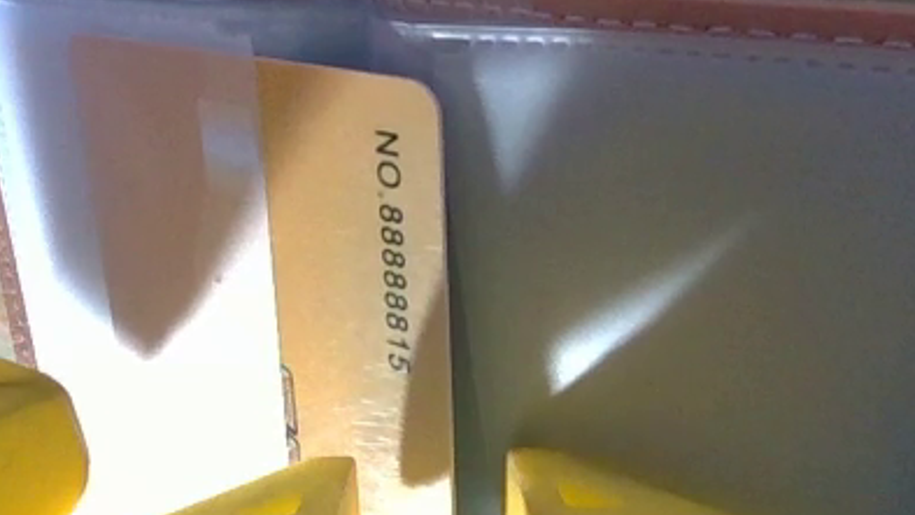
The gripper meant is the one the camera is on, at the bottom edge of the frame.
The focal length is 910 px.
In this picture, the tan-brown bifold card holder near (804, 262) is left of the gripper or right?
Looks like right.
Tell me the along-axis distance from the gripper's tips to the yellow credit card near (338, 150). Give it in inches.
0.5 in in the pointing direction.
